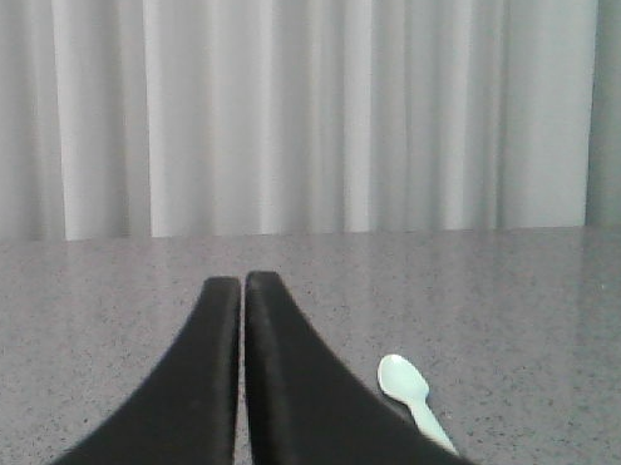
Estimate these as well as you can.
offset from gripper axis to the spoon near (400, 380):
12 centimetres to the right and 23 centimetres down.
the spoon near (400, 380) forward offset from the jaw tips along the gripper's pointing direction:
25 centimetres.
